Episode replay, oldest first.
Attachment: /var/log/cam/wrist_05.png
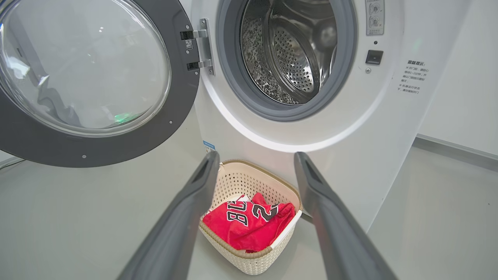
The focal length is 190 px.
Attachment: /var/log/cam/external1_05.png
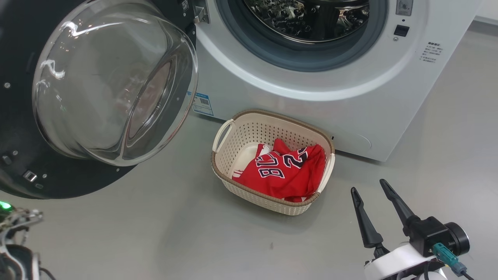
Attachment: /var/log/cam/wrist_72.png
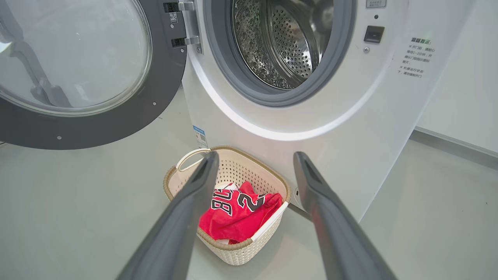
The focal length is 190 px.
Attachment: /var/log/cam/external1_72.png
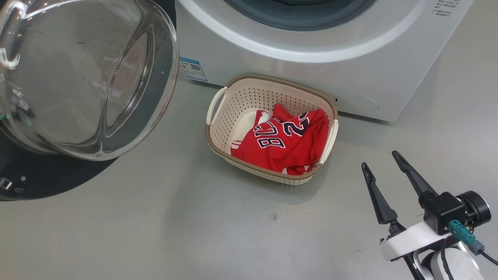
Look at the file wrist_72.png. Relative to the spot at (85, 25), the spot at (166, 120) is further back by 0.720 m.
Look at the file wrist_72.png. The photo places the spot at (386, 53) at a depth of 0.264 m.
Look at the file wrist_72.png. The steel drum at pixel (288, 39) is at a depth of 0.417 m.
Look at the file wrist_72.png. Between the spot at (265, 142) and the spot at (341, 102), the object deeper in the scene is the spot at (265, 142).
